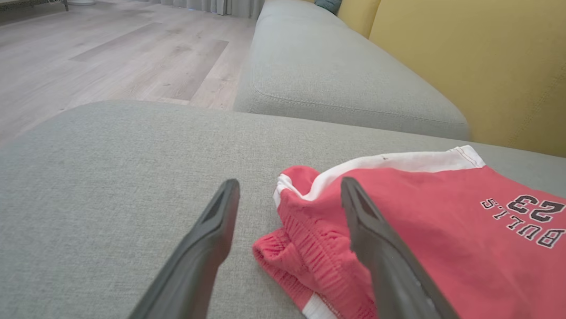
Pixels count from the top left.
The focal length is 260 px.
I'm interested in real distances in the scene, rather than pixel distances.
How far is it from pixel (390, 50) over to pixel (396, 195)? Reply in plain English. Straight-line distance, pixel (390, 50) to pixel (396, 195): 1185 mm.
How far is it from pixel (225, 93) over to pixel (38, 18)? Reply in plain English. Straight-line distance, pixel (225, 93) to pixel (38, 18): 1903 mm.
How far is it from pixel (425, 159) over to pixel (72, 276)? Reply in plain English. Straight-line distance, pixel (425, 159) to pixel (72, 276): 298 mm.
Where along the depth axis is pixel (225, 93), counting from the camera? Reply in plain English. Measured from the camera, pixel (225, 93) is 1318 mm away.
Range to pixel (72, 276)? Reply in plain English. Relative to the camera, pixel (72, 276) sits at a depth of 152 mm.
